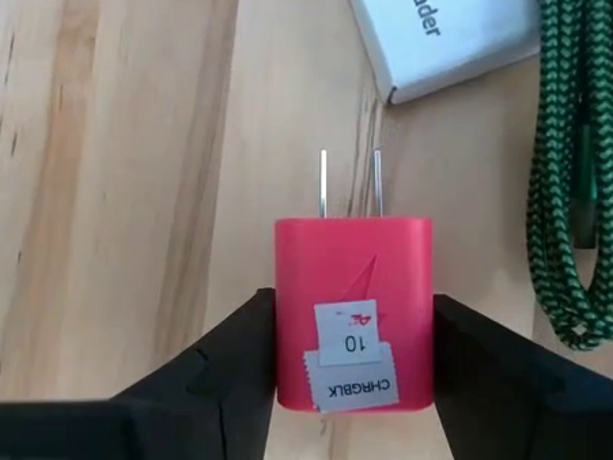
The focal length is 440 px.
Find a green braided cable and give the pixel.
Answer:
(589, 188)

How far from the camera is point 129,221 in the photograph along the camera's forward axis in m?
0.127

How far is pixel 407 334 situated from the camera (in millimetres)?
83

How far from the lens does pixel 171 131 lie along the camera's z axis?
0.127m

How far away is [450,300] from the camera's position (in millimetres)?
97

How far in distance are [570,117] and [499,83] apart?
0.089ft

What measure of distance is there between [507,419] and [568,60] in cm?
7.3

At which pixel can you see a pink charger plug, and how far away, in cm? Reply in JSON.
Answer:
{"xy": [354, 278], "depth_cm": 8.3}

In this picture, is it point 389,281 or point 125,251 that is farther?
point 125,251

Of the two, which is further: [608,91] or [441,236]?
[441,236]

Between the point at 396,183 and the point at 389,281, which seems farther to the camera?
the point at 396,183

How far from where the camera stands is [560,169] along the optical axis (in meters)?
0.090

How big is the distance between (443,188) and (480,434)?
0.202 feet

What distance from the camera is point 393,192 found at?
0.382 ft

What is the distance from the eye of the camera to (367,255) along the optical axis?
3.30 inches

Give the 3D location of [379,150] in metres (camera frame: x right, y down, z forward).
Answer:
(0.020, -0.021, 0.117)

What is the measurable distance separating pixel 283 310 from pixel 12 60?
4.74 inches

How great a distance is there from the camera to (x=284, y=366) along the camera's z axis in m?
0.085

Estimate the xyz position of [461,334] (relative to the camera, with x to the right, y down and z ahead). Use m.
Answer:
(0.028, 0.019, 0.080)
